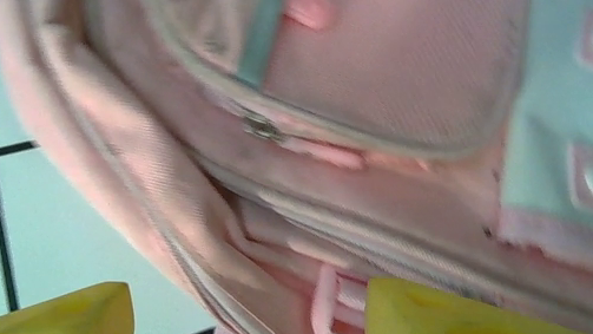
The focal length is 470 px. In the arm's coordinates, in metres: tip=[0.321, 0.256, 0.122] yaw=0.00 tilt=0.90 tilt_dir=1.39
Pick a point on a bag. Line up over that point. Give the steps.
Bag: at (262, 44)
Where the gripper would land: (186, 322)
Gap right in the picture ~ 0.015 m
Gap up in the picture ~ 0.085 m
Picture right, in the arm's axes = (cos(yaw), sin(yaw)) = (cos(0.00), sin(0.00)) = (1.000, 0.000)
Picture up, in the arm's axes = (-sin(yaw), cos(yaw)) = (0.000, 1.000)
Move = gap right * picture right + gap up * picture up = 0.015 * (1.000, 0.000) + 0.085 * (0.000, 1.000) = (0.015, 0.085) m
Target = tip + move = (0.321, 0.256) + (0.015, 0.085) = (0.336, 0.341) m
Length of the move = sqrt(0.015**2 + 0.085**2) = 0.086 m
Already lined up (within 0.02 m)? 0.086 >= 0.02, so no
